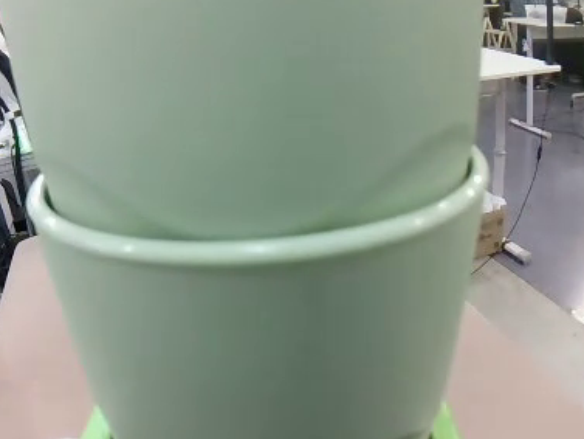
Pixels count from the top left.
Compare the depth of the surface at (519,174) and the surface at (45,114). Which is farther?
The surface at (519,174)
Compare the depth of the surface at (380,151) and the surface at (564,256). Which is farther?
The surface at (564,256)
Compare the depth of the surface at (556,149) and the surface at (412,314). Which is farther?
The surface at (556,149)
